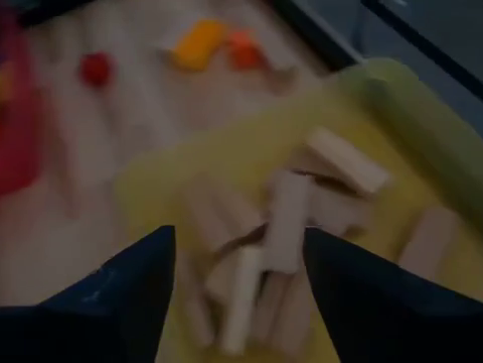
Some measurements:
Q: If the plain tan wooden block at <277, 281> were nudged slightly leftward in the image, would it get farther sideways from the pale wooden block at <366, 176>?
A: yes
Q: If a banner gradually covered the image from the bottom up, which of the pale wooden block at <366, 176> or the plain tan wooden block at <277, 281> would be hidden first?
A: the plain tan wooden block
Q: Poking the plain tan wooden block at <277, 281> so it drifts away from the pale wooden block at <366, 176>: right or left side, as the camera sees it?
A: right
